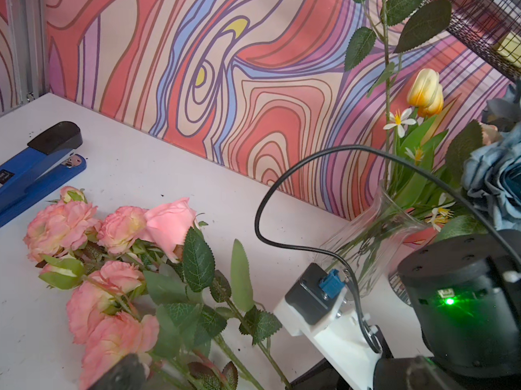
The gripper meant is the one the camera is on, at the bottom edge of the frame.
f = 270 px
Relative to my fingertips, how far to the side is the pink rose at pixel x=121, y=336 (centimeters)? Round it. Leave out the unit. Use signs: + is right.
-12
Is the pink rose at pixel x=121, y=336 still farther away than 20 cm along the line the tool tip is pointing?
no
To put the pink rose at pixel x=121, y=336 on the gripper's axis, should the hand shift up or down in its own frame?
down
